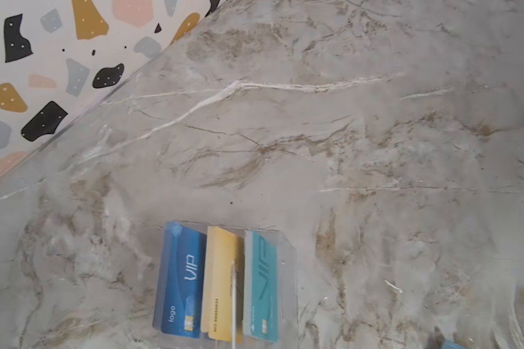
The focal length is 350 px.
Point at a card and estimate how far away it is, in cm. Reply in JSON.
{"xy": [260, 326], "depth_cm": 29.3}
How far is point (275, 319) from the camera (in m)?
0.322
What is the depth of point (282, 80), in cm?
44.4
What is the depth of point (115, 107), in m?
0.439
